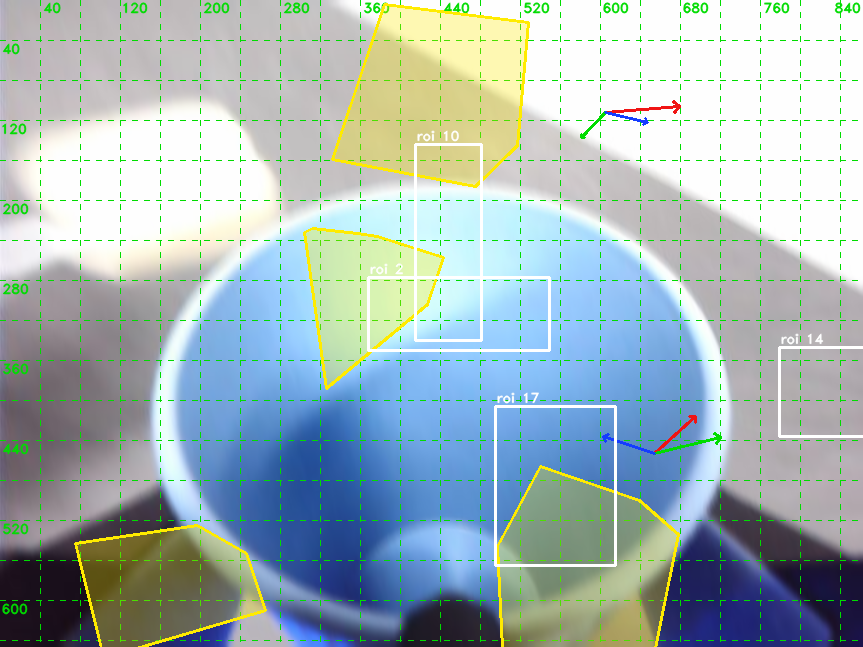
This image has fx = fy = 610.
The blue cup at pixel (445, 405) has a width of seven centimetres.
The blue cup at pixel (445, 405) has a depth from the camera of fourteen centimetres.
